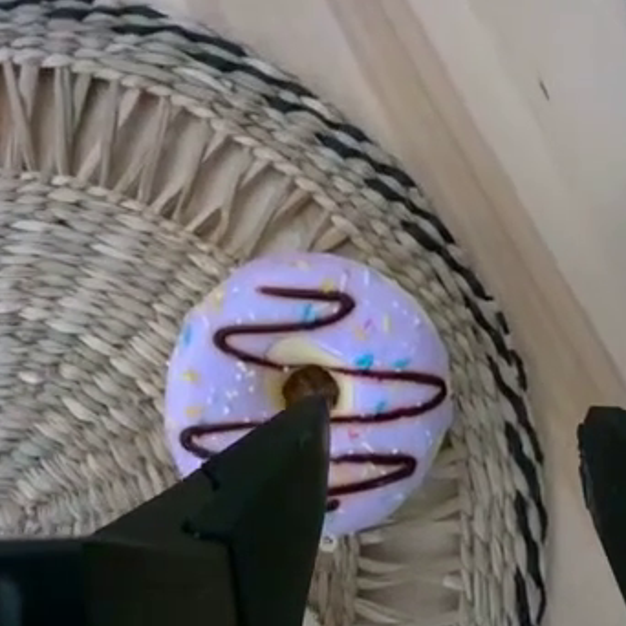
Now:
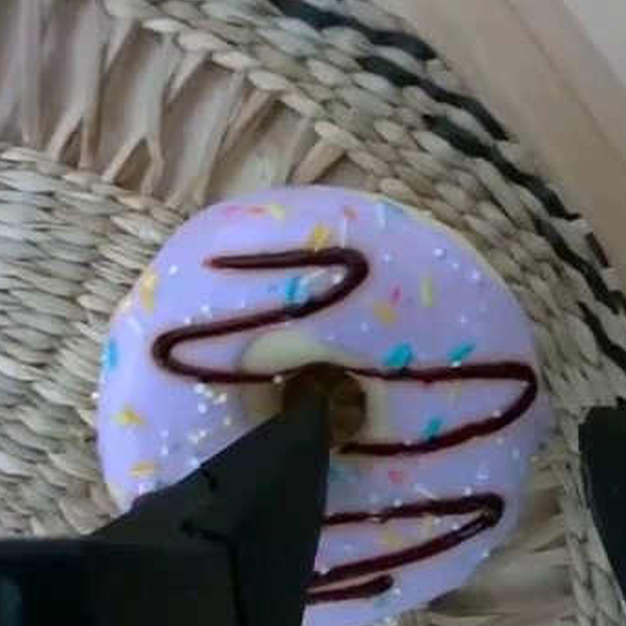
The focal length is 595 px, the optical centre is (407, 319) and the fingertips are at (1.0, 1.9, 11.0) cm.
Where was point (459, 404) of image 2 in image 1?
[396, 395]
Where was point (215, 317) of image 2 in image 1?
[256, 322]
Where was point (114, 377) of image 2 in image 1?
[185, 350]
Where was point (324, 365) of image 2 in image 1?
[316, 367]
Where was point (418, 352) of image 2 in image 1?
[376, 360]
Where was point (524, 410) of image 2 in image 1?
[436, 406]
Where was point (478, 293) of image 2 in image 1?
[417, 331]
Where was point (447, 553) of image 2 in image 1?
[376, 491]
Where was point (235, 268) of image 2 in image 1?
[273, 294]
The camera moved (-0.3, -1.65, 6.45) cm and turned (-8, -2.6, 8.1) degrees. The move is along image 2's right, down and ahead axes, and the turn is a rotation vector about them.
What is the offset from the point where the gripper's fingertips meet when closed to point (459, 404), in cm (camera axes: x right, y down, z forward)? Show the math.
Match in image 1: (396, 395)
Lens distortion: small
With the camera's turn undone = (396, 395) rotated by (8, 2.6, -8.1) degrees = (428, 311)
Shift in y = 311 − 404 = -93 px
Pixels from centre = 311 − 319 = -8 px
Depth = (focal length × move down − pixels from centre × move ahead) / shift = (595 × (-1.65) − (-8) × 6.45) / (-93) = (-981.75 − (-51.6)) / (-93) = -930.15 / (-93) = 10.0 cm
Right of the camera = (x − centre x) × depth / focal length = (459 − 407) × 10.0 / 595 = 0.9 cm
Down from the camera = (y − centre y) × depth / focal length = (404 − 319) × 10.0 / 595 = 1.4 cm
Offset = (right, down, depth) − fingertips = (0.9, 1.4, 10.0) − (1.0, 1.9, 11.0) = (-0.1, -0.5, -1.0) cm
Is that point where the fingertips would close? yes
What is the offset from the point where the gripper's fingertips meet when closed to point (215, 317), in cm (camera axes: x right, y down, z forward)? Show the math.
Match in image 1: (256, 322)
Lens distortion: small
With the camera's turn undone = (256, 322) rotated by (8, 2.6, -8.1) degrees = (280, 258)
Shift in x = 280 − 215 = 65 px
Pixels from centre = 280 − 407 = -127 px
Depth = (focal length × move right − pixels from centre × move ahead) / shift = (595 × (-0.3) − (-127) × 6.45) / 65 = (-178.5 − (-819.15)) / 65 = 640.65 / 65 = 9.9 cm
Right of the camera = (x − centre x) × depth / focal length = (215 − 407) × 9.9 / 595 = -3.2 cm
Down from the camera = (y − centre y) × depth / focal length = (317 − 319) × 9.9 / 595 = 0.0 cm
Offset = (right, down, depth) − fingertips = (-3.2, 0.0, 9.9) − (1.0, 1.9, 11.0) = (-4.2, -1.9, -1.1) cm
Is that point where the fingertips would close? no
